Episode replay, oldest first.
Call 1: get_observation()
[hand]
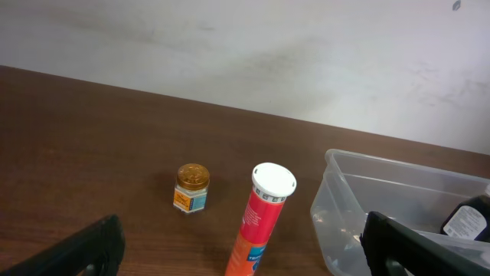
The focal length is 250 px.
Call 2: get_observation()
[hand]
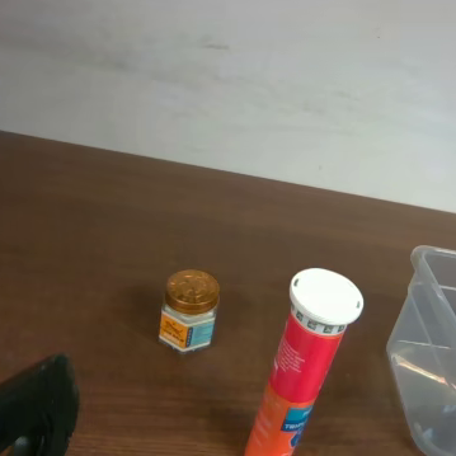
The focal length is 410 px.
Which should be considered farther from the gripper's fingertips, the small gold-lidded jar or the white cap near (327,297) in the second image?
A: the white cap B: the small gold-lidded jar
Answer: B
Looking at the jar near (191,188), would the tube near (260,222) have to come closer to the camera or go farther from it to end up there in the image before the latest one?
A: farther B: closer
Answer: A
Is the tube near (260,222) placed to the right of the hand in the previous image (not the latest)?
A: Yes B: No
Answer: A
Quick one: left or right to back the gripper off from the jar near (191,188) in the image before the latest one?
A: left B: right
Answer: B
